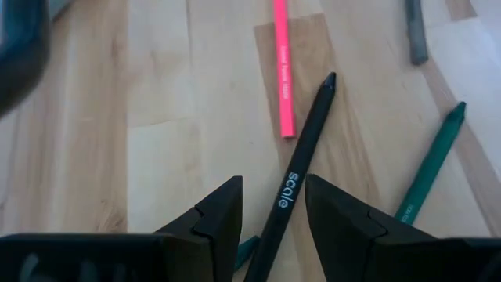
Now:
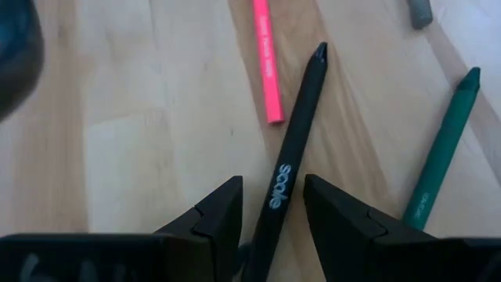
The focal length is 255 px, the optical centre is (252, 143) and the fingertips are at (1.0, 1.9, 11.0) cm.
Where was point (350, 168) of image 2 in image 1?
[348, 179]
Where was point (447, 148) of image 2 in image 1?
[432, 168]
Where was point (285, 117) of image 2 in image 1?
[296, 133]
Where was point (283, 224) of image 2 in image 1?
[288, 222]
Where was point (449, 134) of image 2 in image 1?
[435, 157]
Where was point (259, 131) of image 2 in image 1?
[273, 144]
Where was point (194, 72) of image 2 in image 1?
[221, 90]
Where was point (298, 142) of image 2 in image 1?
[306, 154]
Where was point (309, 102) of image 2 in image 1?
[317, 121]
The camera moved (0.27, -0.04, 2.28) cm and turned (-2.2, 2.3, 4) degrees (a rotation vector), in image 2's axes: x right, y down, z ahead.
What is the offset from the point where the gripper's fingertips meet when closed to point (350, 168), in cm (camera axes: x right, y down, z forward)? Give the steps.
Match in image 1: (348, 179)
Lens distortion: small
Without the rotation = (348, 179) rotated by (2.2, -2.3, -4) degrees = (338, 162)
Disparity in x = 338 - 350 = -12 px
Pixels from centre = 338 - 252 = 86 px
Depth = (focal length * move right - pixels from centre * move ahead) / disparity = (255 * 0.27 - 86 * 2.28) / (-12) = (68.85 - 196.08) / (-12) = -127.23 / (-12) = 10.6 cm
Right of the camera = (x - centre x) * depth / focal length = (350 - 252) * 10.6 / 255 = 4.1 cm
Down from the camera = (y - centre y) * depth / focal length = (168 - 143) * 10.6 / 255 = 1.0 cm
Offset = (right, down, depth) - fingertips = (4.1, 1.0, 10.6) - (1.0, 1.9, 11.0) = (3.1, -0.9, -0.4) cm
Would closing now pinch that exact spot? maybe
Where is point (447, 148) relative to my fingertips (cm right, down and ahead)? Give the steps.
Match in image 1: (432, 168)
Lens distortion: small
Without the rotation = (432, 168) rotated by (2.2, -2.3, -4) degrees = (418, 146)
Disparity in x = 418 - 447 = -29 px
Pixels from centre = 418 - 252 = 166 px
Depth = (focal length * move right - pixels from centre * move ahead) / disparity = (255 * 0.27 - 166 * 2.28) / (-29) = (68.85 - 378.48) / (-29) = -309.63 / (-29) = 10.7 cm
Right of the camera = (x - centre x) * depth / focal length = (447 - 252) * 10.7 / 255 = 8.2 cm
Down from the camera = (y - centre y) * depth / focal length = (148 - 143) * 10.7 / 255 = 0.2 cm
Offset = (right, down, depth) - fingertips = (8.2, 0.2, 10.7) - (1.0, 1.9, 11.0) = (7.2, -1.7, -0.3) cm
Would closing now pinch that exact spot? no
